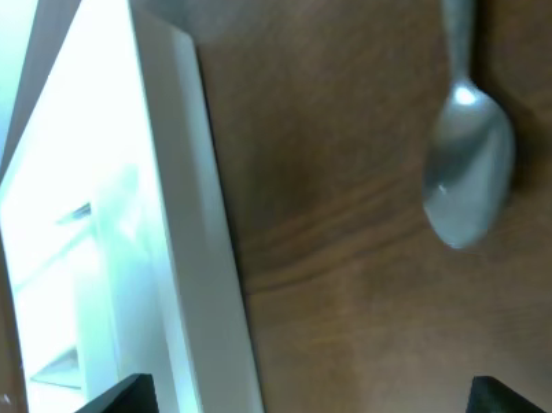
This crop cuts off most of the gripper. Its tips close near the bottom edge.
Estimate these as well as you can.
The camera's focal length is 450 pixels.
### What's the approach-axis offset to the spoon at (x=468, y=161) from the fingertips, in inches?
About 1.8 inches.

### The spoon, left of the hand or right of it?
Right.

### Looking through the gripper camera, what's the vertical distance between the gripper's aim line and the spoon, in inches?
Up 1.5 inches.

